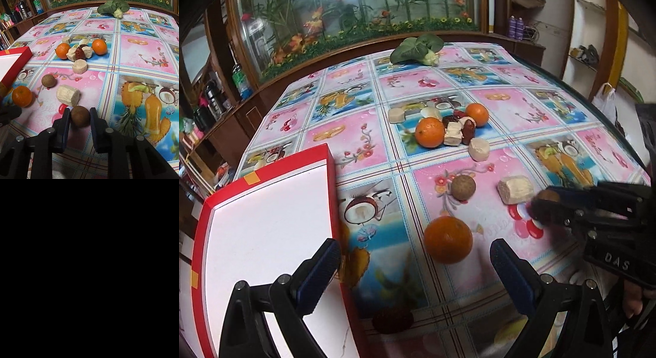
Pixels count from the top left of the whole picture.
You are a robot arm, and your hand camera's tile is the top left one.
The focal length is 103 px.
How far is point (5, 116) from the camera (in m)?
0.093
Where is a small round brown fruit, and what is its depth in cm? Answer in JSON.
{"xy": [80, 116], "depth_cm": 10.9}
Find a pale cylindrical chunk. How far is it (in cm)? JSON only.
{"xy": [68, 95], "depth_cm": 12.5}
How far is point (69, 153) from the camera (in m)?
0.100
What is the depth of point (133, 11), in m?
0.349
